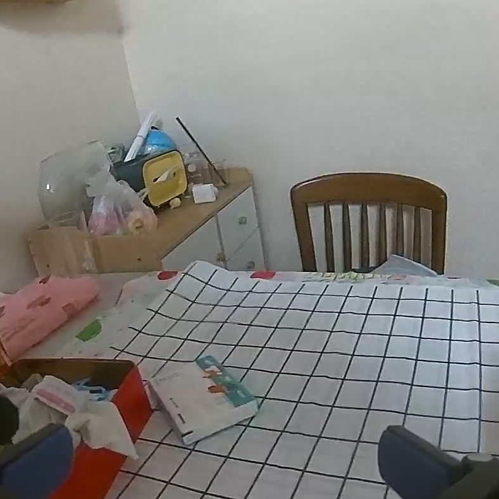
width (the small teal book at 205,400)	8 centimetres
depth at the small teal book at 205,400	48 centimetres
